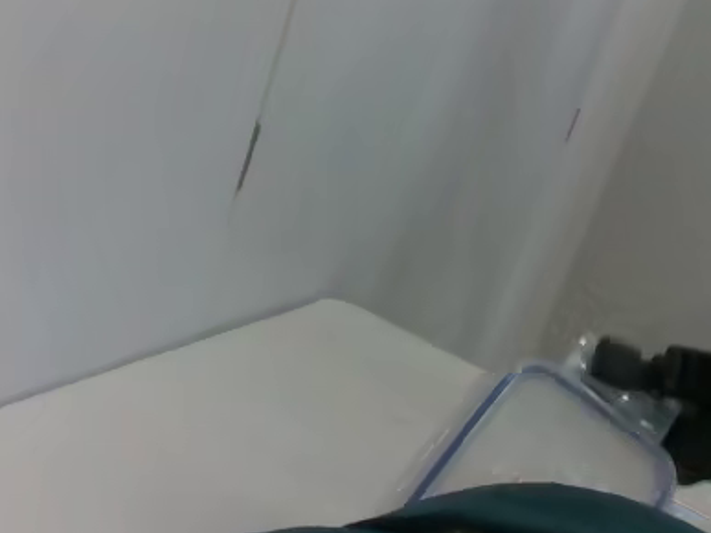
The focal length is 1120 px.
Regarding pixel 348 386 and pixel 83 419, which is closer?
pixel 83 419

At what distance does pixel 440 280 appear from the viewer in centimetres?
116.0

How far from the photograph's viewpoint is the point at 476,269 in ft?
4.185

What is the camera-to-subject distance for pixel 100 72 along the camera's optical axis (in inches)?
20.45

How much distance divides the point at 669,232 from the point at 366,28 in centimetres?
111.1

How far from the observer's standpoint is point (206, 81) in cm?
60.2

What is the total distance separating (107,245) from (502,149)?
2.106 ft

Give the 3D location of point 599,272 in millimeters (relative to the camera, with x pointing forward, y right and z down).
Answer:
(1801, 393, 11)

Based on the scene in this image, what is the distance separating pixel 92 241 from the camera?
57.3 centimetres

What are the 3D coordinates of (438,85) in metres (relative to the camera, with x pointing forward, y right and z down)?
(0.907, 0.066, -0.145)

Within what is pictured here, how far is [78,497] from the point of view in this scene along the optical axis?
522 millimetres

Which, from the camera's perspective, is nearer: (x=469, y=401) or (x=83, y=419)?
(x=83, y=419)

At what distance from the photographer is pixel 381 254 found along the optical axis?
0.963 metres

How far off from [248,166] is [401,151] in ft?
0.787

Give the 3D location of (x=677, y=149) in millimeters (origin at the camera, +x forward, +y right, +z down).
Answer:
(1723, 490, -178)

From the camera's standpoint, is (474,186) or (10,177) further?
(474,186)

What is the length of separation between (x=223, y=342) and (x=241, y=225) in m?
0.085

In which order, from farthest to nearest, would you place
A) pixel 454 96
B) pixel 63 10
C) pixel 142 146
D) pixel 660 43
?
pixel 660 43 → pixel 454 96 → pixel 142 146 → pixel 63 10

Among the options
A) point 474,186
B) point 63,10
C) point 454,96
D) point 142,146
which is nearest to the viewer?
point 63,10

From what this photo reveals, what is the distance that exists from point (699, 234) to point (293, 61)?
46.81 inches

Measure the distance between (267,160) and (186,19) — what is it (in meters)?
0.155

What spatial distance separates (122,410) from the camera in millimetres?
612

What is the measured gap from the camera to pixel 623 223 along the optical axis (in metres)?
1.773
